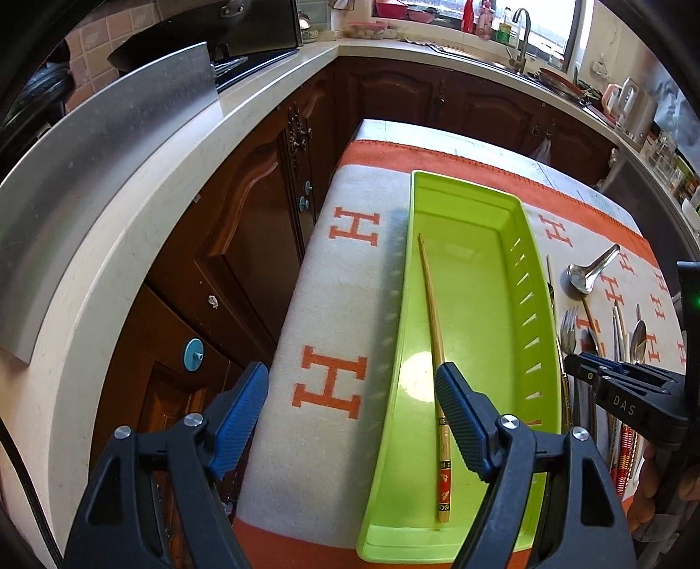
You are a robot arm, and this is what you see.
Find the depth of the spot at 499,434.
(1) 68 mm
(2) 110 mm
Answer:
(1)
Find the depth of the spot at 124,279.
(1) 76 mm
(2) 130 mm
(3) 376 mm
(4) 221 mm
Answer:
(2)
Find the depth of the spot at 207,107.
(1) 233 mm
(2) 421 mm
Answer:
(1)
Find the depth of the spot at 356,418.
(1) 168 mm
(2) 342 mm
(3) 694 mm
Answer:
(1)
Find the depth of the spot at 476,112.
(1) 654 mm
(2) 337 mm
Answer:
(1)
Find the depth of the spot at 526,448.
(1) 28 mm
(2) 57 mm
Answer:
(2)
What depth would a depth sensor at the camera report for the spot at 509,95?
(1) 266 mm
(2) 126 mm
(3) 562 mm
(4) 1187 mm
Answer:
(3)
